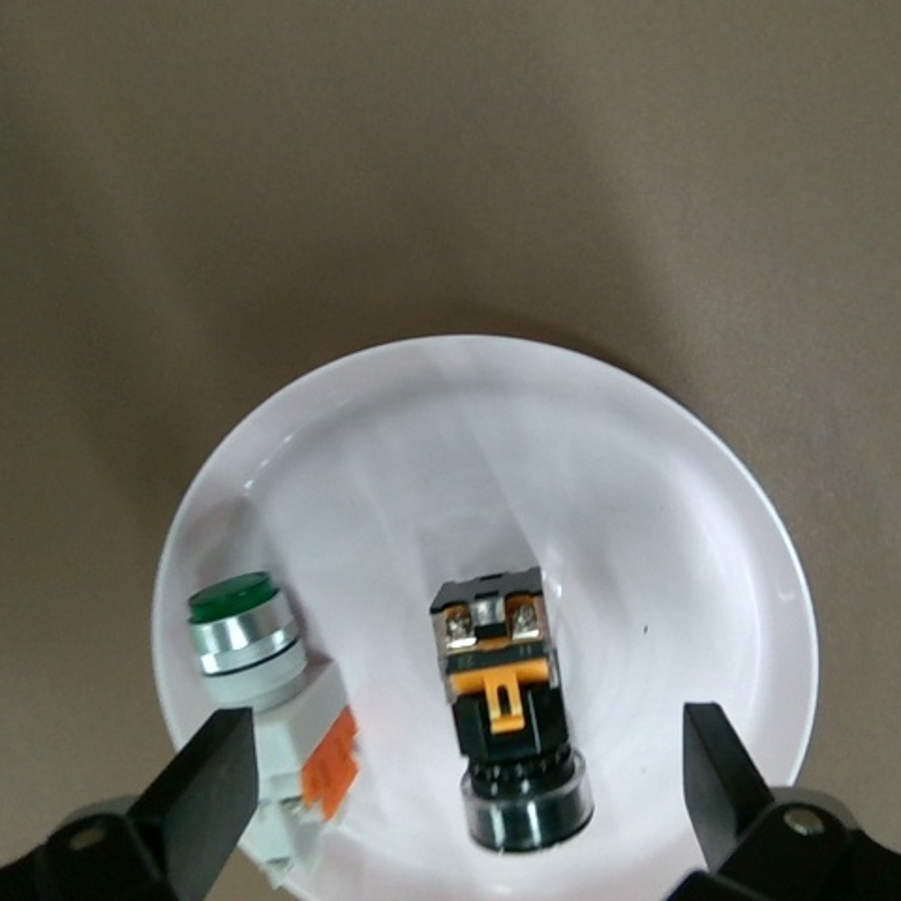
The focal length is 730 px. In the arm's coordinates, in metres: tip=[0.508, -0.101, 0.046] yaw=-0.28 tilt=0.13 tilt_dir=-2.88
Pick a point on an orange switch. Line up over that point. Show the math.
Orange switch: pixel (502, 704)
Spot straight below the gripper: (480, 680)
Gap right in the image ~ 0.005 m
Gap up in the image ~ -0.007 m
Image right, in the arm's axes = (cos(yaw), sin(yaw)) = (cos(-0.28), sin(-0.28)) = (0.961, -0.276)
Image up, in the arm's axes = (-sin(yaw), cos(yaw)) = (0.276, 0.961)
Move = gap right * image right + gap up * image up = 0.005 * (0.961, -0.276) + (-0.007) * (0.276, 0.961) = (0.003, -0.008) m
Goal = tip + move = (0.508, -0.101) + (0.003, -0.008) = (0.511, -0.109) m
Distance to move = sqrt(0.003**2 + (-0.008)**2) = 0.009 m
Lined up before moving (within 0.02 m)? 0.009 < 0.02, so yes
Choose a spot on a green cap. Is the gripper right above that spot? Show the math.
Green cap: pixel (233, 597)
Spot straight below the gripper: (480, 680)
Gap right in the image ~ -0.069 m
Gap up in the image ~ 0.016 m
Image right, in the arm's axes = (cos(yaw), sin(yaw)) = (cos(-0.28), sin(-0.28)) = (0.961, -0.276)
Image up, in the arm's axes = (-sin(yaw), cos(yaw)) = (0.276, 0.961)
Move = gap right * image right + gap up * image up = -0.069 * (0.961, -0.276) + 0.016 * (0.276, 0.961) = (-0.062, 0.034) m
Goal = tip + move = (0.508, -0.101) + (-0.062, 0.034) = (0.446, -0.067) m
Distance to move = sqrt((-0.062)**2 + 0.034**2) = 0.071 m
Lined up (within 0.02 m)? 0.071 >= 0.02, so no
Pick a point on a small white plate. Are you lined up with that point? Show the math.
Small white plate: pixel (665, 488)
Spot straight below the gripper: (480, 680)
Gap right in the image ~ 0.047 m
Gap up in the image ~ 0.043 m
Image right, in the arm's axes = (cos(yaw), sin(yaw)) = (cos(-0.28), sin(-0.28)) = (0.961, -0.276)
Image up, in the arm's axes = (-sin(yaw), cos(yaw)) = (0.276, 0.961)
Move = gap right * image right + gap up * image up = 0.047 * (0.961, -0.276) + 0.043 * (0.276, 0.961) = (0.057, 0.028) m
Goal = tip + move = (0.508, -0.101) + (0.057, 0.028) = (0.565, -0.073) m
Distance to move = sqrt(0.057**2 + 0.028**2) = 0.064 m
Lined up (within 0.02 m)? 0.064 >= 0.02, so no
